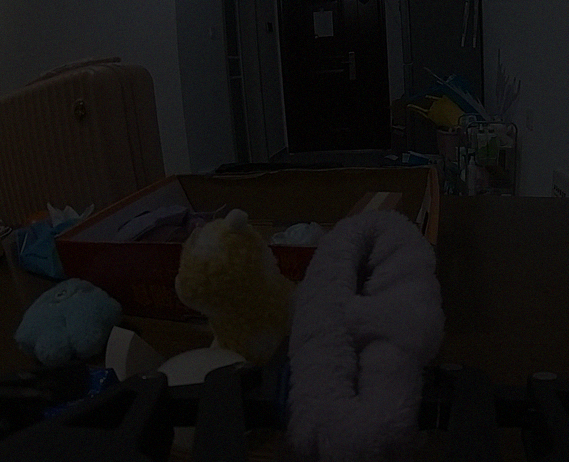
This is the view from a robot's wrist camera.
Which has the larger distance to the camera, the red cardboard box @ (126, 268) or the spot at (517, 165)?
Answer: That's the spot at (517, 165).
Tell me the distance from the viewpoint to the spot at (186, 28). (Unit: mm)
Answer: 2730 millimeters or so.
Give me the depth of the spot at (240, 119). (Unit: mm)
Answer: It's 3855 millimeters away.
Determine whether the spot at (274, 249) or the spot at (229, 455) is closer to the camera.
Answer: The spot at (229, 455) is closest.
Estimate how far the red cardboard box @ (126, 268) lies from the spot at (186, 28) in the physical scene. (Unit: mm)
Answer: 2846 millimeters or so.
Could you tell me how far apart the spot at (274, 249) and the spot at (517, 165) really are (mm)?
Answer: 1905 millimeters or so.
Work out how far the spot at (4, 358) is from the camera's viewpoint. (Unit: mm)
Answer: Roughly 310 millimeters.
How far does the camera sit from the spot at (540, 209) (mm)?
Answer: It's roughly 500 millimeters from the lens.
